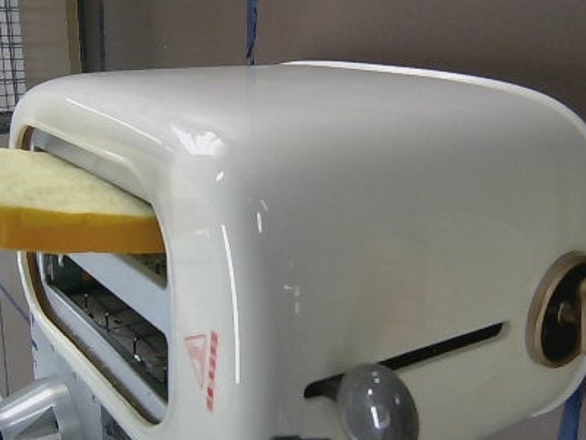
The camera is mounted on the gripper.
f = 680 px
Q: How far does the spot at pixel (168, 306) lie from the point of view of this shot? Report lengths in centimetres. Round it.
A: 21 cm, roughly.
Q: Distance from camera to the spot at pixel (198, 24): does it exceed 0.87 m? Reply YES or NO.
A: NO
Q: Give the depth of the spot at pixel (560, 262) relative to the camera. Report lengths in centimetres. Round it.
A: The spot at pixel (560, 262) sits about 22 cm away.
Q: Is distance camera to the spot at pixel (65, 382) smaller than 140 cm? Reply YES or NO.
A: YES
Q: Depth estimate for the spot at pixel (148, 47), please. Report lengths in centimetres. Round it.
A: Its depth is about 54 cm.
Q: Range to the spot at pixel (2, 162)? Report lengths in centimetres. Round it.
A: Its depth is about 24 cm.
